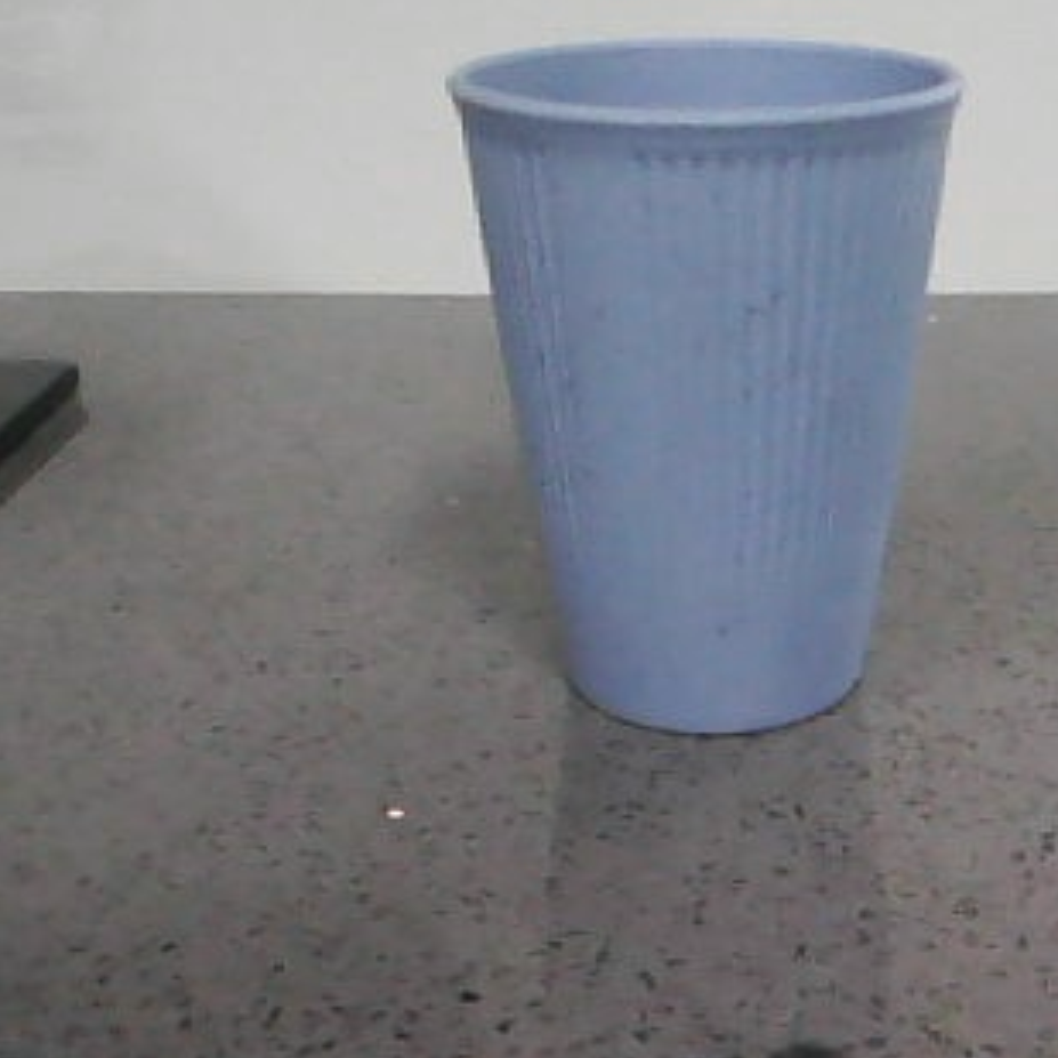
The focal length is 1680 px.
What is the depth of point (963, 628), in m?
0.338
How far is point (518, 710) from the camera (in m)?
0.305
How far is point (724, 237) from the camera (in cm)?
24.3
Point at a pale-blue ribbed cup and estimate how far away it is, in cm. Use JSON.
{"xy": [710, 388], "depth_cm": 25.6}
